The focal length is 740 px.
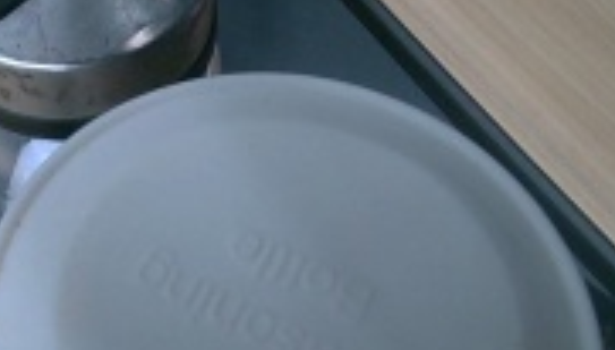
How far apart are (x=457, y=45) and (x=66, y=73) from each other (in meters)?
0.21

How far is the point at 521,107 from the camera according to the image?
0.947 feet

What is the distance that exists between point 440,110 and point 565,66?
6.5 centimetres

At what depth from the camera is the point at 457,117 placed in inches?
10.35

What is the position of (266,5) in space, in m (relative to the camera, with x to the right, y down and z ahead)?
(-0.016, -0.063, 0.283)

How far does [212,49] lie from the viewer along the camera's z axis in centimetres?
14.6

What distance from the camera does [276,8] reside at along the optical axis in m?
0.28

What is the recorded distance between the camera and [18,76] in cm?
12.2

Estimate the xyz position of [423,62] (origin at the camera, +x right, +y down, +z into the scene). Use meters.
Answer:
(0.038, -0.038, 0.272)

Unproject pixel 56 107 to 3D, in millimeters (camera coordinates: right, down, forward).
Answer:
(-44, -12, 127)

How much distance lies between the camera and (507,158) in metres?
0.25

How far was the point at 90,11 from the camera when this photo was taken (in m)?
0.13

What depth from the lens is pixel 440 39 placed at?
0.30 m

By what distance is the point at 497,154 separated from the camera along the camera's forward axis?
0.26 meters
